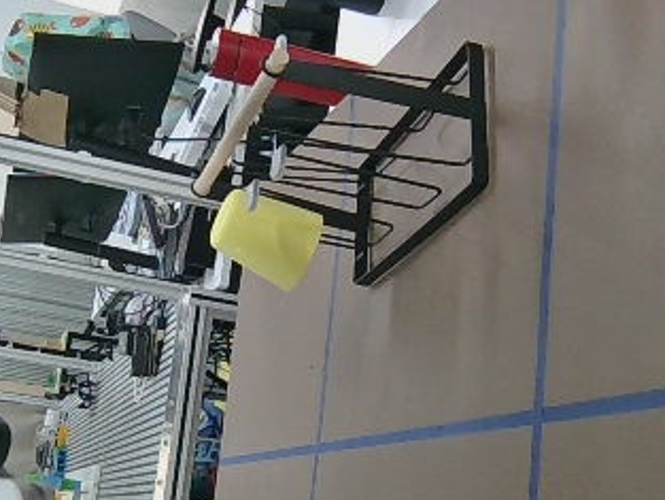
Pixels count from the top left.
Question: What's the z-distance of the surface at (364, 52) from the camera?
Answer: Around 144.1 cm

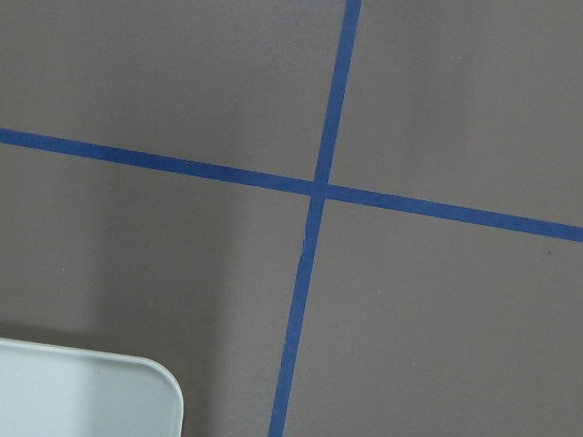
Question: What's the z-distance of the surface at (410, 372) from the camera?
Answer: Around 35.2 cm

